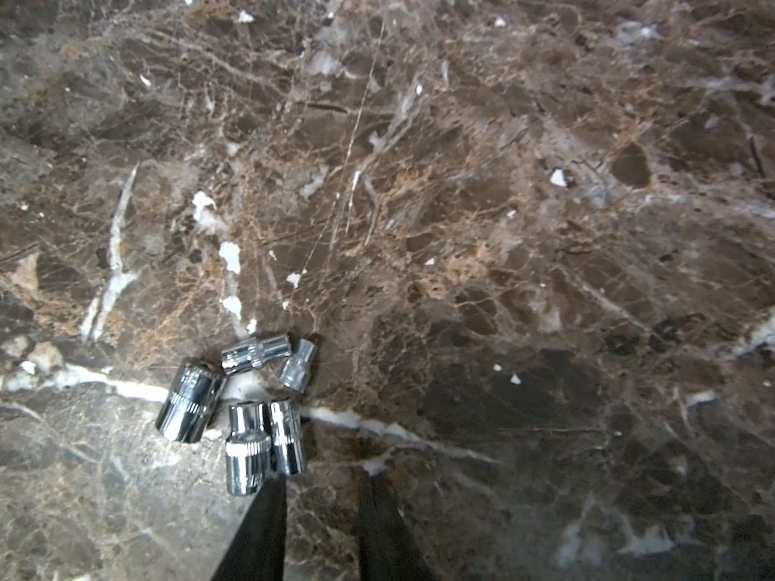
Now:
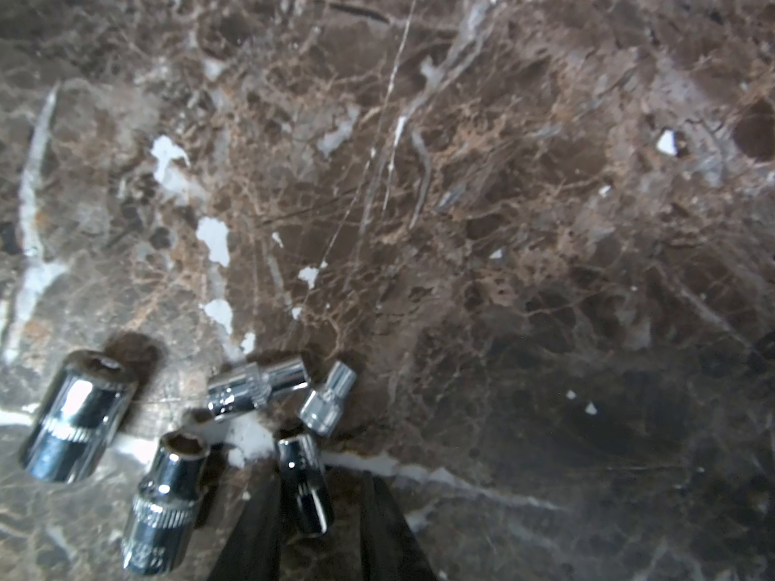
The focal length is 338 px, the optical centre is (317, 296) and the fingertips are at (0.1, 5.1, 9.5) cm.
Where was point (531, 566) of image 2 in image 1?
[475, 510]
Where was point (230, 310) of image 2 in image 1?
[239, 303]
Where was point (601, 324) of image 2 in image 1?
[518, 313]
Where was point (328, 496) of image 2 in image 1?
[306, 442]
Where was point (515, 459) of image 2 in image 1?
[455, 419]
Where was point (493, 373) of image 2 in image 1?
[433, 349]
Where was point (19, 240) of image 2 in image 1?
[108, 259]
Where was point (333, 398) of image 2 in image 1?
[302, 365]
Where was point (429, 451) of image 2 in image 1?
[385, 410]
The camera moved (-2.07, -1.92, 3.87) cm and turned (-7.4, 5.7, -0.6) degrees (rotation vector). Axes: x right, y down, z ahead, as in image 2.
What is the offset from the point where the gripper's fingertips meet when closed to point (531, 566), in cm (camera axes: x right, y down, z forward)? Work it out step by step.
In image 1: (475, 510)
Lens distortion: small
Without the rotation = (475, 510) rotated by (7.4, -5.7, 0.6) degrees = (425, 448)
Parallax in y = 448 - 566 = -118 px
Pixels from centre = 448 - 296 = 152 px
Depth = (focal length * move down - pixels from centre * move ahead) / parallax = (338 * (-1.92) - 152 * 3.87) / (-118) = (-648.96 - 588.24) / (-118) = -1237.2 / (-118) = 10.5 cm
Right of the camera: about 6.7 cm
Down from the camera: about 7.8 cm
From the fingertips = (right, down, depth) - fingertips = (6.7, 7.8, 10.5) - (0.1, 5.1, 9.5) = (6.6, 2.7, 1.0) cm
Is that point where the fingertips would close? no
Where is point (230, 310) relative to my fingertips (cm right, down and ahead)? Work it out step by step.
In image 1: (239, 303)
Lens distortion: small
Without the rotation = (239, 303) rotated by (7.4, -5.7, 0.6) degrees = (202, 258)
Parallax in y = 258 - 310 = -52 px
Pixels from centre = 258 - 296 = -38 px
Depth = (focal length * move down - pixels from centre * move ahead) / parallax = (338 * (-1.92) - (-38) * 3.87) / (-52) = (-648.96 - (-147.06)) / (-52) = -501.9 / (-52) = 9.7 cm
Right of the camera = (x - centre x) * depth / focal length = (230 - 317) * 9.7 / 338 = -2.5 cm
Down from the camera = (y - centre y) * depth / focal length = (310 - 296) * 9.7 / 338 = 0.4 cm
From the fingertips = (right, down, depth) - fingertips = (-2.5, 0.4, 9.7) - (0.1, 5.1, 9.5) = (-2.6, -4.7, 0.2) cm
Is that point where the fingertips would close? no
